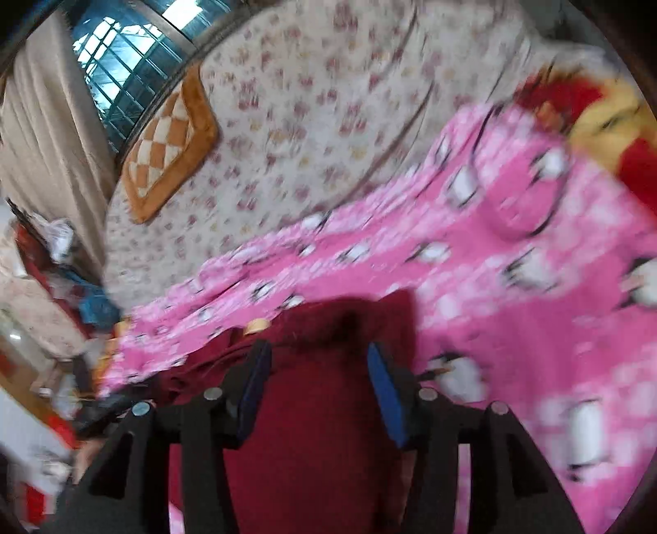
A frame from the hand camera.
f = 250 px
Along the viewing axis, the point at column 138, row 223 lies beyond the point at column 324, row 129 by 229 mm.
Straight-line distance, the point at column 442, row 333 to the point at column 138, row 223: 813 mm.
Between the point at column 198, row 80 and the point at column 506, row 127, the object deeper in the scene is the point at column 198, row 80.
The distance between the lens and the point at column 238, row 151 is 456 mm.
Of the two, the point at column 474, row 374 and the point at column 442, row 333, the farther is the point at column 442, row 333.
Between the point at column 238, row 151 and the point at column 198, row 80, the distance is 227 mm.
